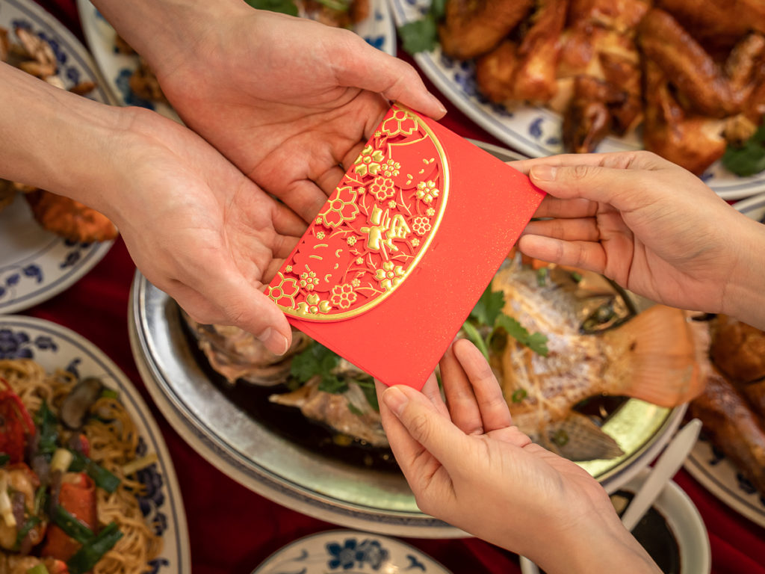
Comparing how far the red envelope near x=403, y=248 and the serving spoon near x=662, y=473 are from the camera, the nearer is the red envelope.
The object referred to as the green onion near x=94, y=471 is roughly 46mm long.
Measured across, the silver metal platter near x=305, y=464 comes to 331mm.
